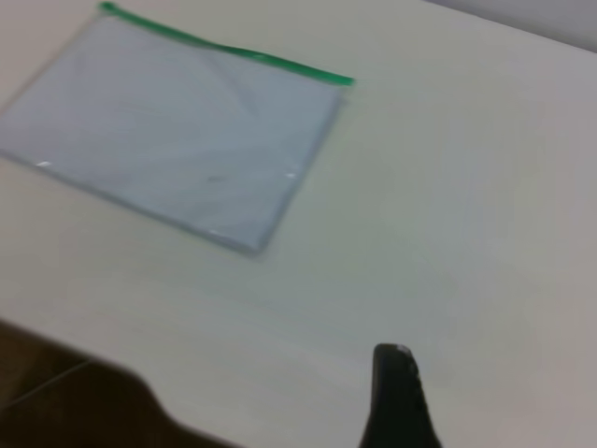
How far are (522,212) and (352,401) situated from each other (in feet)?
0.856

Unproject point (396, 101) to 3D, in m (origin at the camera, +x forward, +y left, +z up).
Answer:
(0.636, -0.109, 0.136)

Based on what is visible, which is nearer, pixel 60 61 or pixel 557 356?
pixel 557 356

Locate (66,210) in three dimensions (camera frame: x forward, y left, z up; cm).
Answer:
(53.2, 21.6, 1.2)

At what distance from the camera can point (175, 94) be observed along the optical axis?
2.022 ft

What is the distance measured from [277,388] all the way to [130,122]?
0.314 m

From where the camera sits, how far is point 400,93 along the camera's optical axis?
64.4 cm

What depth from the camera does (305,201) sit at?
55.8 cm

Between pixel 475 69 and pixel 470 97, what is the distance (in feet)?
0.154

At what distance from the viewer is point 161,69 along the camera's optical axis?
2.082ft

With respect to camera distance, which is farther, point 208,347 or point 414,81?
point 414,81

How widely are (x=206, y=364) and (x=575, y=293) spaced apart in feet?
1.112

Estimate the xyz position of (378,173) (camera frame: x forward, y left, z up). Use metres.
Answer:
(0.583, -0.082, 0.052)

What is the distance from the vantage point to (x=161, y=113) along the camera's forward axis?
0.601m

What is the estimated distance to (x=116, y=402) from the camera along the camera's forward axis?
3.975 ft

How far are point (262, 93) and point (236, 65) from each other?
50mm

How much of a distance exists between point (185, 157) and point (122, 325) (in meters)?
0.183

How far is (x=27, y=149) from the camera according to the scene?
0.565 m

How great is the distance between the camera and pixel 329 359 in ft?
1.563

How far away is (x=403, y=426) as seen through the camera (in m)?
0.092

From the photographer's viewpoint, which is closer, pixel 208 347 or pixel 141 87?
pixel 208 347
